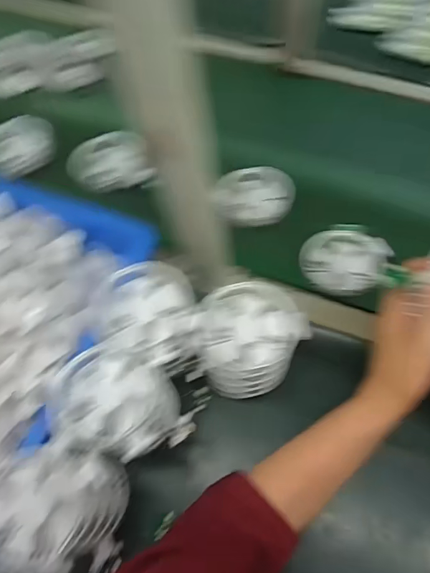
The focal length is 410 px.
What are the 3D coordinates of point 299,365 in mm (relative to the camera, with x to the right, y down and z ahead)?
(123, 117, 565)

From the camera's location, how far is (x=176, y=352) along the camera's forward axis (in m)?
0.398

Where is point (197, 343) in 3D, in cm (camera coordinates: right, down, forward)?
(-1.6, 6.0, 41.0)

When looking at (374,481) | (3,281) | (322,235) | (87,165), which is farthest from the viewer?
(87,165)

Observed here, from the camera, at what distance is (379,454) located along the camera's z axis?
17.34 inches

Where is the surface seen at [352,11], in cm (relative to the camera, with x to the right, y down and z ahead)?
(25.4, -49.0, 78.0)

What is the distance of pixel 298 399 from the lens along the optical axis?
56.8 cm

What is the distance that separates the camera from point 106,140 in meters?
0.662

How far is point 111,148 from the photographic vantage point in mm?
658

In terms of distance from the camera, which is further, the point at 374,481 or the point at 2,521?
the point at 374,481

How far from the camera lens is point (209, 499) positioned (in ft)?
1.251

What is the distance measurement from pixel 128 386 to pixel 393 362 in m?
0.246

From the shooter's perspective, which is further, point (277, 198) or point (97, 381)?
point (277, 198)

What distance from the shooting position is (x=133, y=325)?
424 millimetres

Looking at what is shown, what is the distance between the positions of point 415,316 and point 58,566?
1.232 ft

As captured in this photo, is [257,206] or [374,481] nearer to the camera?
[374,481]

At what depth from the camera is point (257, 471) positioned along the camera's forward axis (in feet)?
1.206

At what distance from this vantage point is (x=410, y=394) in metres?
0.326

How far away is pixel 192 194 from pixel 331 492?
319 millimetres

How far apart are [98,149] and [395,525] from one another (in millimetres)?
643

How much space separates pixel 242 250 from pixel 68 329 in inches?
16.58

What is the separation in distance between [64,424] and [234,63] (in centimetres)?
62.8

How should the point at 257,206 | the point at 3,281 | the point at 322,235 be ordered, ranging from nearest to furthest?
1. the point at 3,281
2. the point at 322,235
3. the point at 257,206
